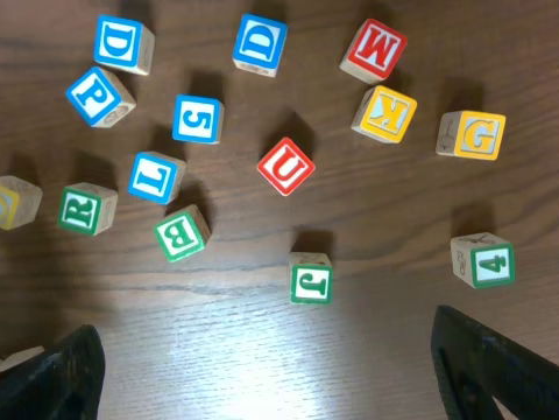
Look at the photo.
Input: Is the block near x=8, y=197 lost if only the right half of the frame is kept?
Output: yes
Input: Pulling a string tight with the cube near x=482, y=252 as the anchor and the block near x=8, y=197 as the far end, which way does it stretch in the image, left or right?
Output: left
